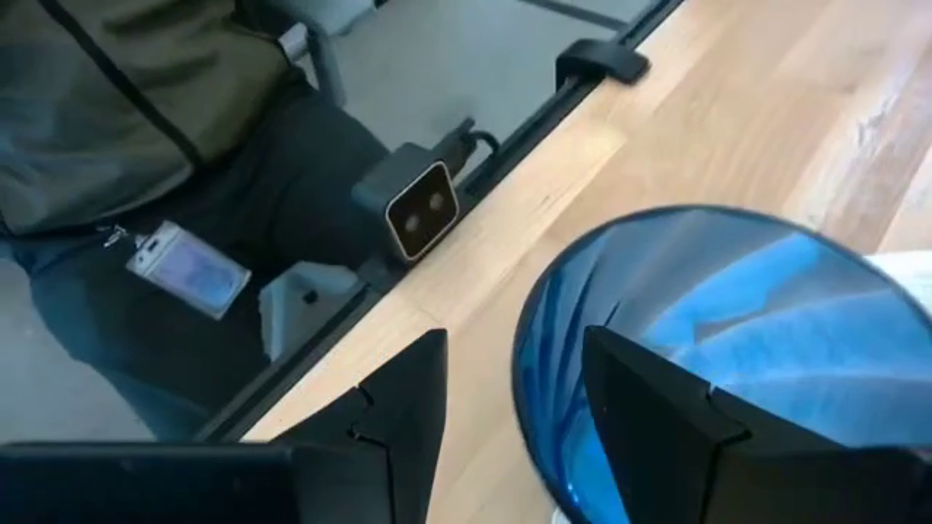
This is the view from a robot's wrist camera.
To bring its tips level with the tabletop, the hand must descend 4 in.
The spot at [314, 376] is 0 in above the tabletop.
